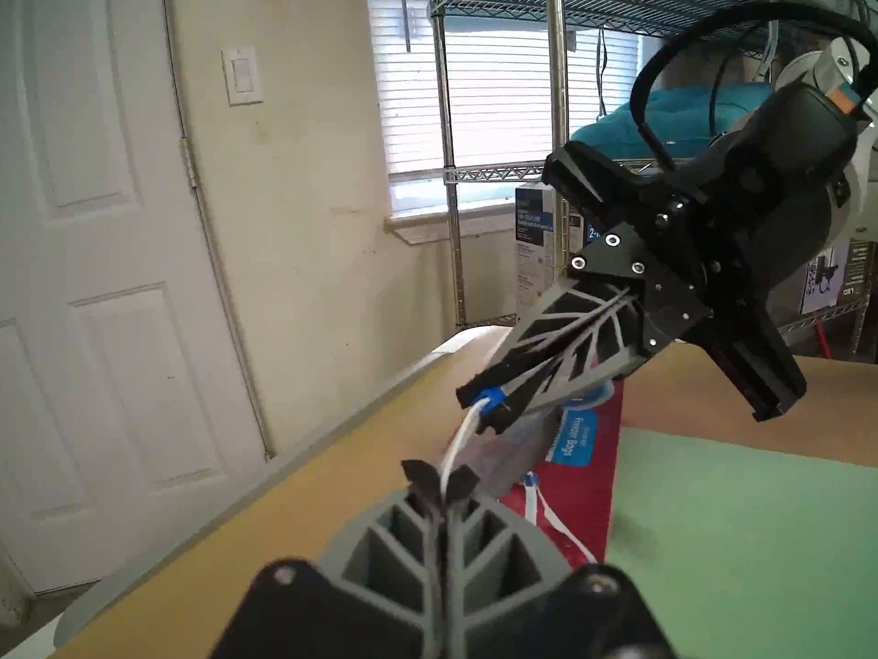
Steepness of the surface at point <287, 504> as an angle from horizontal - 0°
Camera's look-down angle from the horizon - 18°
